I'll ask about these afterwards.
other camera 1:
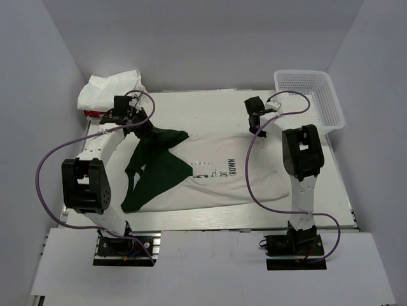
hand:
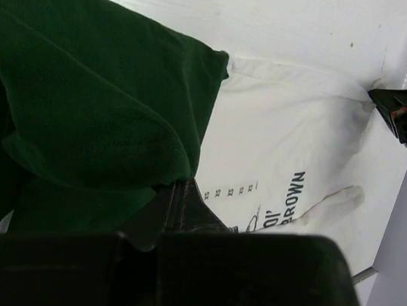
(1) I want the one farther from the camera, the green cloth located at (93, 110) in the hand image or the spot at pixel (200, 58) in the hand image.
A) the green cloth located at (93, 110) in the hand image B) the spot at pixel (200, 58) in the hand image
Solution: B
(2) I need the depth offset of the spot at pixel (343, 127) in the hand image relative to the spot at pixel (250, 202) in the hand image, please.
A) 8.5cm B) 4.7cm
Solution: A
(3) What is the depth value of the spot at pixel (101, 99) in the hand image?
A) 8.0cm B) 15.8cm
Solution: B
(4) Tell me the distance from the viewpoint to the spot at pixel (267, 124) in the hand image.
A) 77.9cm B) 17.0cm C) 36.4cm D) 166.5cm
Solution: C
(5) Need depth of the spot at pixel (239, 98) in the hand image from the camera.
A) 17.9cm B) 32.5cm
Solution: B
